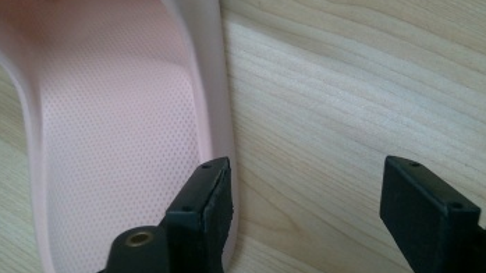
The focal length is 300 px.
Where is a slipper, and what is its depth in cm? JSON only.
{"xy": [109, 55], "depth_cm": 14.7}
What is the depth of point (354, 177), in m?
0.152
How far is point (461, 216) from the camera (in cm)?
6.8
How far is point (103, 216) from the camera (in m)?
0.125
